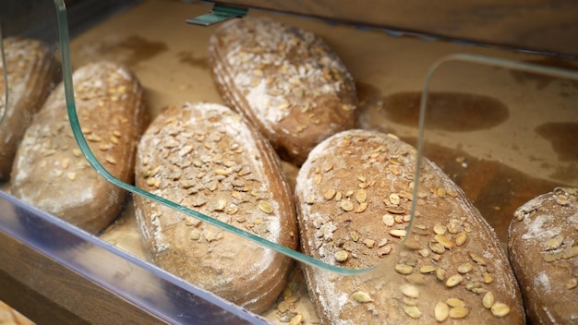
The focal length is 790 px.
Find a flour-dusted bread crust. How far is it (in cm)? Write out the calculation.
Pixel: (220, 192)
Edges: (175, 107), (260, 310)
Apparent span = sqrt((260 - 175)^2 + (310 - 107)^2) = 220 px
True span ≈ 21.0 cm
Depth = focal length * true span / apparent span = 790 * 21.0 / 220 = 75.4 cm
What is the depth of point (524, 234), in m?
0.671
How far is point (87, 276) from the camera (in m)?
0.779
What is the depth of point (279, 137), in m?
0.871
